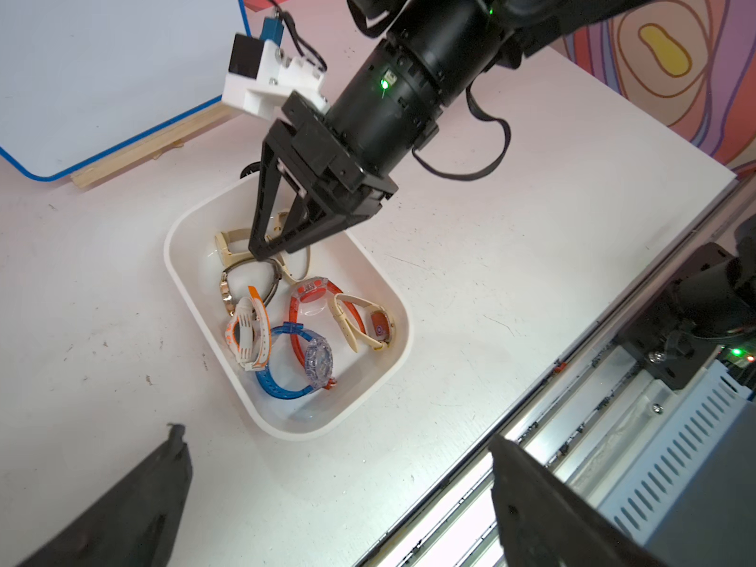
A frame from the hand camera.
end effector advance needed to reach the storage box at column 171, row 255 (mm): 227
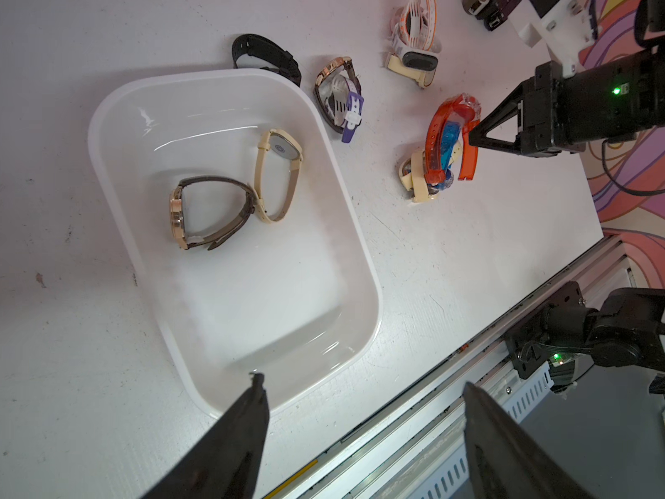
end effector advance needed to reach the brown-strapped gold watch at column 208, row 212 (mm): 181
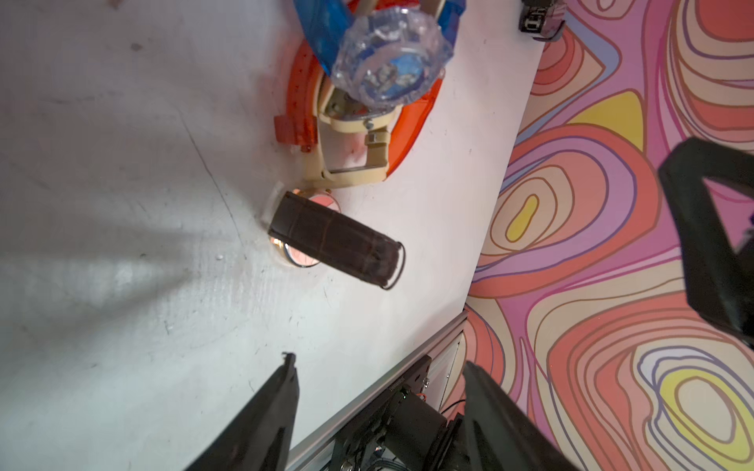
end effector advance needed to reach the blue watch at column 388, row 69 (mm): 46
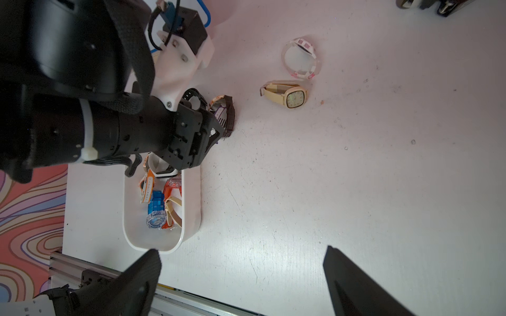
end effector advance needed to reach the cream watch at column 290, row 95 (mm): 239
